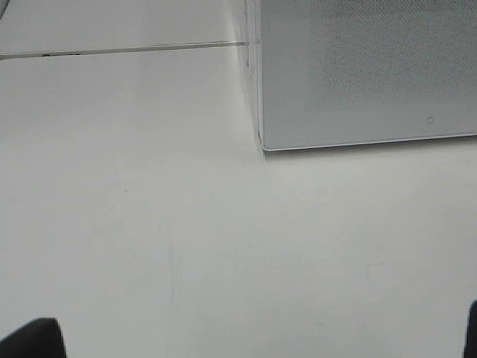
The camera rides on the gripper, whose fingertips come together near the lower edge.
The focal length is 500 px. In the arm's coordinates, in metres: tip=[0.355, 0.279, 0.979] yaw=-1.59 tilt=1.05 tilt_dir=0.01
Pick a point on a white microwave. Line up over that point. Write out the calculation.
White microwave: at (347, 71)
Where the gripper would land: below the picture
Gap right in the picture ≈ 0.070 m
Gap up in the picture ≈ 0.353 m
Picture right, in the arm's axes = (cos(yaw), sin(yaw)) = (cos(-1.59), sin(-1.59)) = (-0.019, -1.000)
Picture up, in the arm's axes = (-sin(yaw), cos(yaw)) = (1.000, -0.019)
Move = gap right × picture right + gap up × picture up = 0.070 × (-0.019, -1.000) + 0.353 × (1.000, -0.019) = (0.352, -0.077) m
Goal = tip + move = (0.355, 0.279) + (0.352, -0.077) = (0.707, 0.202) m
Distance to move = √(0.352² + (-0.077)²) = 0.360 m
Already lined up (within 0.02 m)? 0.360 ≥ 0.02, so no
